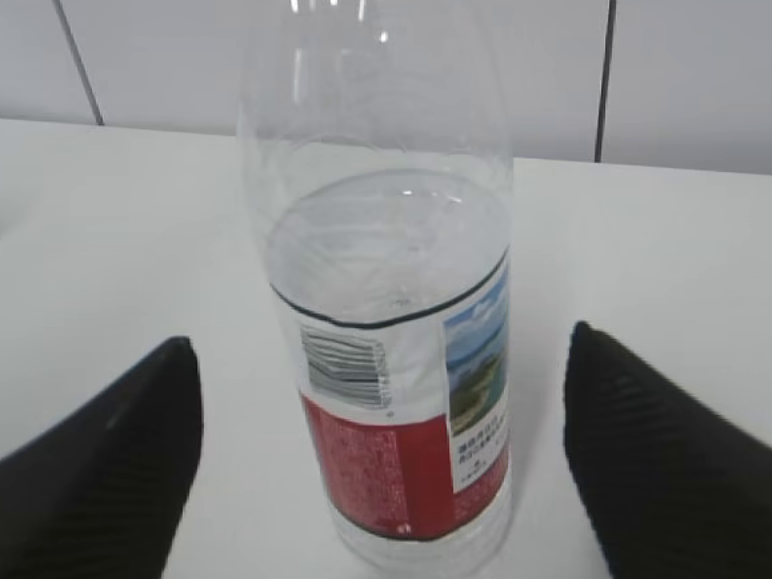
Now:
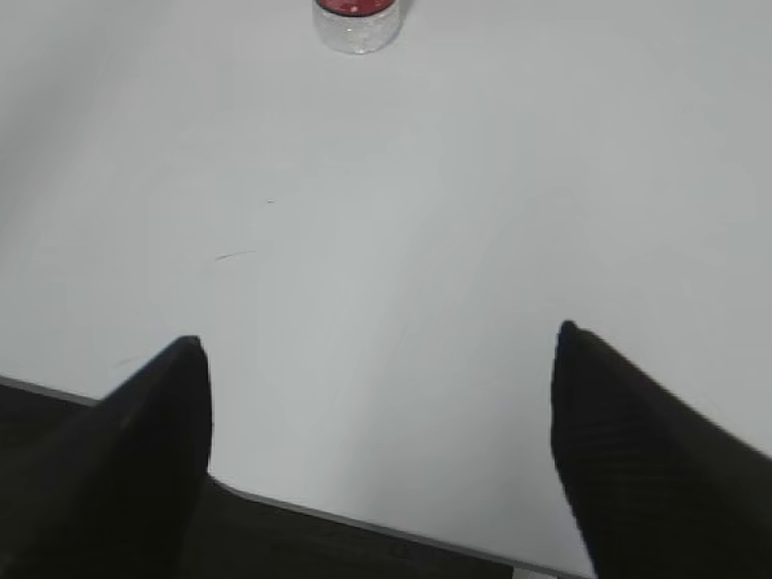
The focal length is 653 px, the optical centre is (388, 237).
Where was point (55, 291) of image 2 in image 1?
out of view
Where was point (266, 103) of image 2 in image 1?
out of view
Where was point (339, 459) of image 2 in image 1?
out of view
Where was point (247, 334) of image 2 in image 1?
out of view
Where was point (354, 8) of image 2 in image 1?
[404, 527]
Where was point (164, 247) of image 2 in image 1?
out of view
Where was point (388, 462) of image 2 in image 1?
out of view
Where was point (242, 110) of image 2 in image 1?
out of view
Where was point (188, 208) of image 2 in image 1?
out of view
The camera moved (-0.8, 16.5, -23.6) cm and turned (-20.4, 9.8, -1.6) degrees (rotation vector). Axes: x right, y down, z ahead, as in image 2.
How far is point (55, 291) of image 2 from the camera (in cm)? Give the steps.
In image 1: out of view, so can't triangulate
Estimated depth ~ 37.0 cm
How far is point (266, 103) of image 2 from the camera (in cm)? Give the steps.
In image 1: out of view, so can't triangulate
Estimated depth ~ 45.5 cm
